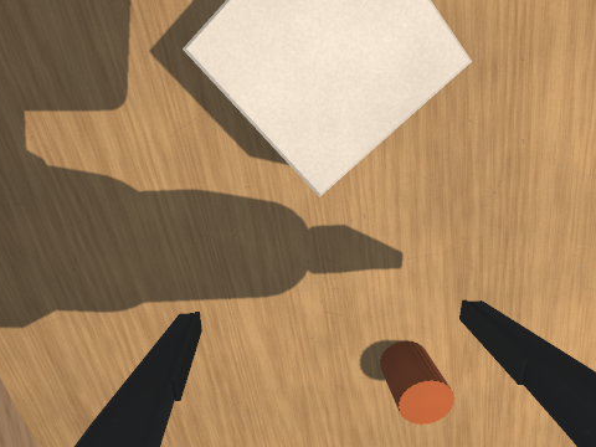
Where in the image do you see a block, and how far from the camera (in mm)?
(327, 73), 84 mm

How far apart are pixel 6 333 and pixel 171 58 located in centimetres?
14.7

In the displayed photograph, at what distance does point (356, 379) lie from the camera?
0.178 m

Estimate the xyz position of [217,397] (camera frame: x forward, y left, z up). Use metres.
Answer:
(0.175, 0.042, -0.090)

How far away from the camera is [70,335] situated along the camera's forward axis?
15.7 centimetres

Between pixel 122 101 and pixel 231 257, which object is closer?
pixel 122 101

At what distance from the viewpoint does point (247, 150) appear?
0.137m

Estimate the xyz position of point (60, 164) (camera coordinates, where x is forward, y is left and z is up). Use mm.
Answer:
(132, 96, 24)

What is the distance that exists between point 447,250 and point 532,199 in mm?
41

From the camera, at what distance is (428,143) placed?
0.468ft

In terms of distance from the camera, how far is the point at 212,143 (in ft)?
0.443

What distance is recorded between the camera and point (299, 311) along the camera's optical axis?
162 mm

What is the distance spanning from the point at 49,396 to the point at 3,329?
4.2 centimetres

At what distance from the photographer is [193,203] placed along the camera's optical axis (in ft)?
0.466

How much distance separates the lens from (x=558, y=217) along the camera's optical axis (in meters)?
0.158

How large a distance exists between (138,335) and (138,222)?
5.7cm

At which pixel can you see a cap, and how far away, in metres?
[416, 383], 0.148 metres
